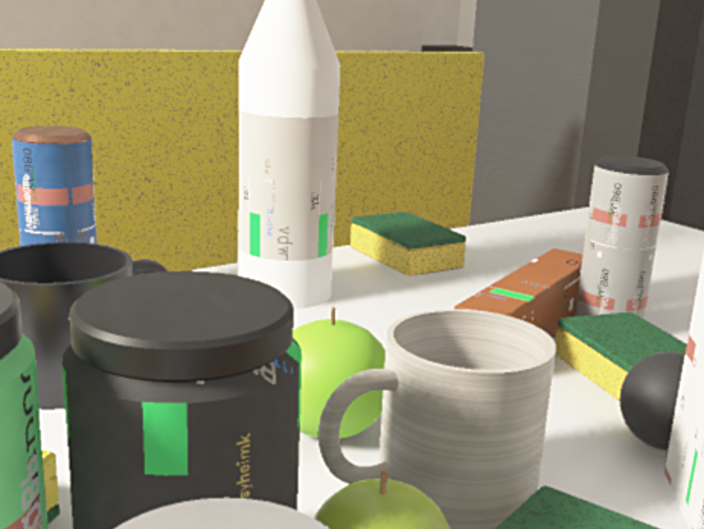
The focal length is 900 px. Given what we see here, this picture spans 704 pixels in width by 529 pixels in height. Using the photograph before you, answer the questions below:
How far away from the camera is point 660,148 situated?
2.11 m

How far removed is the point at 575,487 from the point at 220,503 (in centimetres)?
27.8

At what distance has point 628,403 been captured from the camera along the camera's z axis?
0.50 m

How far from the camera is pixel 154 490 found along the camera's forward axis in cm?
31.1

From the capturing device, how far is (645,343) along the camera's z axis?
0.60m

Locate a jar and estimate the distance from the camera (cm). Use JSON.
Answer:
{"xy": [179, 397], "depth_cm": 30.3}

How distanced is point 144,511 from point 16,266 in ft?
1.01

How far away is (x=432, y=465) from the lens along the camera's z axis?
1.355 ft

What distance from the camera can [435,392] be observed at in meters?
0.40

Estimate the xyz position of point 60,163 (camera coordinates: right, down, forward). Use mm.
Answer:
(-202, -69, 637)

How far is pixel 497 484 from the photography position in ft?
1.36

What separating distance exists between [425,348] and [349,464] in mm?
80

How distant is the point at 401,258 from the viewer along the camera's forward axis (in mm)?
810

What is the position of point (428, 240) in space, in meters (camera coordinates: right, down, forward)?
(0.069, -0.022, 0.810)

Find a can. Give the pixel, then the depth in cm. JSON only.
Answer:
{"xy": [620, 235], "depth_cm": 65.0}
